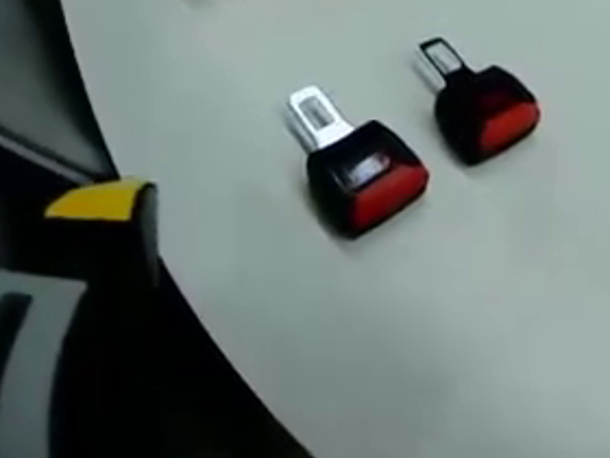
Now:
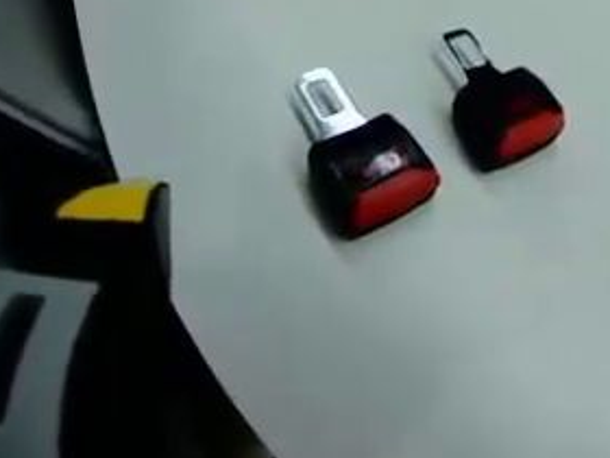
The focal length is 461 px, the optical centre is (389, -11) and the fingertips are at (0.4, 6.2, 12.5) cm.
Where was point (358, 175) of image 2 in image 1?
[354, 177]
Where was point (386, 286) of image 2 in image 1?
[389, 282]
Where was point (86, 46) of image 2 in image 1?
[88, 88]
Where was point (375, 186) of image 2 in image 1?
[370, 186]
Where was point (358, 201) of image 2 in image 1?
[355, 202]
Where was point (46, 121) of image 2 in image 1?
[56, 158]
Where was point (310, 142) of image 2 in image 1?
[306, 153]
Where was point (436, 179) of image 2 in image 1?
[426, 176]
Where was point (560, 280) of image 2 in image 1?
[556, 260]
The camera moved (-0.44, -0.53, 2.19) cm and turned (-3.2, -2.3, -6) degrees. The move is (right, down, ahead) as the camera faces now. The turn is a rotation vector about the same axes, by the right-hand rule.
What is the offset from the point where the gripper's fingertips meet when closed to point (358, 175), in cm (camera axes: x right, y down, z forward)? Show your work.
In image 1: (354, 177)
Lens distortion: small
With the camera's turn undone = (354, 177) rotated by (3.2, 2.3, 6) degrees = (355, 144)
Parallax in y = 144 - 175 = -31 px
Pixels from centre = 144 - (-11) = 155 px
Depth = (focal length * move down - pixels from centre * move ahead) / parallax = (461 * (-0.53) - 155 * 2.19) / (-31) = (-244.33 - 339.45) / (-31) = -583.78 / (-31) = 18.8 cm
Right of the camera ~ -1.3 cm
Down from the camera ~ 8.0 cm
From the fingertips = (right, down, depth) - fingertips = (-1.3, 8.0, 18.8) - (0.4, 6.2, 12.5) = (-1.7, 1.8, 6.3) cm
Between the fingers? no
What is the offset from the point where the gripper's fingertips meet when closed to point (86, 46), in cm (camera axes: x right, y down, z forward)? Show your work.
In image 1: (88, 88)
Lens distortion: too large to triangulate
Depth by eye ~ 23.9 cm
Right of the camera ~ -18.8 cm
Down from the camera ~ 3.5 cm
From the fingertips = (right, down, depth) - fingertips = (-18.8, 3.5, 23.9) - (0.4, 6.2, 12.5) = (-19.2, -2.7, 11.4) cm
Between the fingers? no
